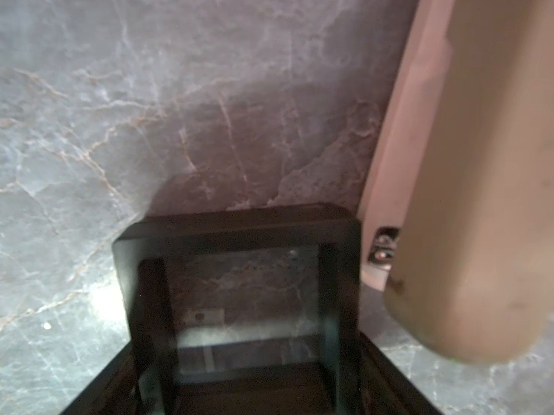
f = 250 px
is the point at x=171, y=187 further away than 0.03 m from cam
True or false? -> True.
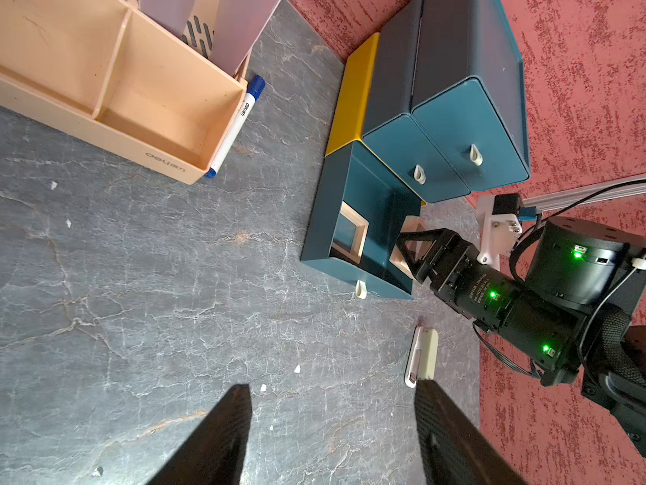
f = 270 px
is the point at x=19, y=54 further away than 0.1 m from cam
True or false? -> True.
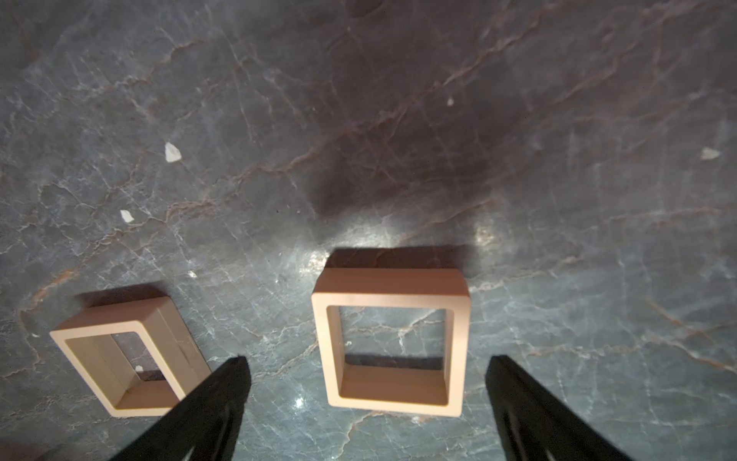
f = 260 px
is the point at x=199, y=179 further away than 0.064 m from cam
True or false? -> True.
